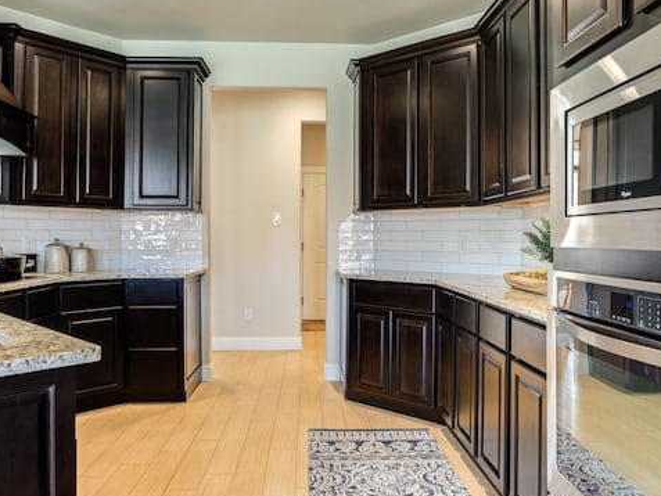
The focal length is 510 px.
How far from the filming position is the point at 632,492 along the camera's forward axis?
107 cm

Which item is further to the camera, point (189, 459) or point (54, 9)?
point (54, 9)

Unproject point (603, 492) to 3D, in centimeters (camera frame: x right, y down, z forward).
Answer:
(61, 55, 116)

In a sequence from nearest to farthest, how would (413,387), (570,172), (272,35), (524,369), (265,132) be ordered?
1. (570,172)
2. (524,369)
3. (413,387)
4. (272,35)
5. (265,132)

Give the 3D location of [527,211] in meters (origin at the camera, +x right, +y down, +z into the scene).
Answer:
(1.24, -0.23, 3.19)

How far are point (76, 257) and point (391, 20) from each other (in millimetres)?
2837

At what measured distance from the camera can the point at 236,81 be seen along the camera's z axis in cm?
401

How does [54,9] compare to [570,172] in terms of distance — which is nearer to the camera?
[570,172]

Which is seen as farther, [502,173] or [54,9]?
[54,9]

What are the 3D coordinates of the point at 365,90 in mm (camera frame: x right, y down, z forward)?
(250, -1140, 3647)

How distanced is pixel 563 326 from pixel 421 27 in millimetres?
3035

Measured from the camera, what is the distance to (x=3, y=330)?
4.23 ft

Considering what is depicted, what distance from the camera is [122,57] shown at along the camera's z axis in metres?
3.58

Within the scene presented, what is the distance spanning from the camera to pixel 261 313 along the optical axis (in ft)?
17.1

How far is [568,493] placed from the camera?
4.24 feet

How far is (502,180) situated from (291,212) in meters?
2.88

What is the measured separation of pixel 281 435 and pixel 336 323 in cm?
128

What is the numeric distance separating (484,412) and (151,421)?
6.65ft

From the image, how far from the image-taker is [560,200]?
132cm

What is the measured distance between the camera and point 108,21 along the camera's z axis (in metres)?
3.59

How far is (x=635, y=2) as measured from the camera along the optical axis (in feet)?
3.43

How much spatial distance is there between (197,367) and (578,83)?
3.40 meters

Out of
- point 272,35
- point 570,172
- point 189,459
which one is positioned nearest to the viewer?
point 570,172
